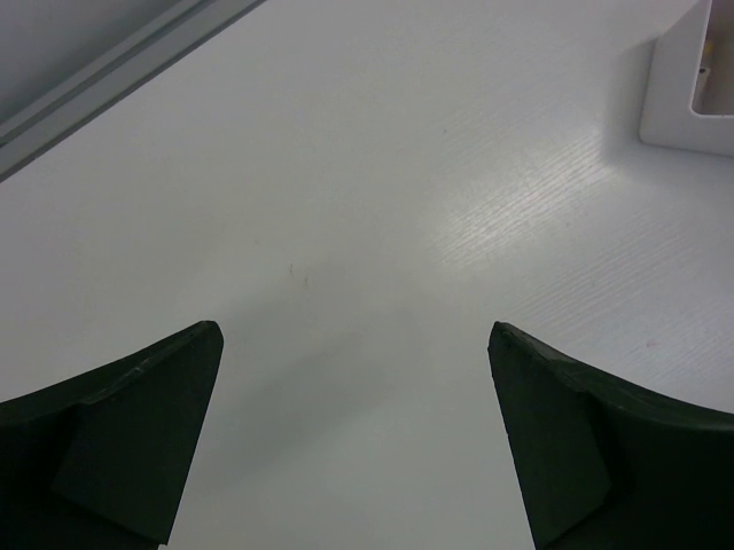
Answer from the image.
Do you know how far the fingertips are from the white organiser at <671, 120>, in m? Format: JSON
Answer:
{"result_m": 0.314}
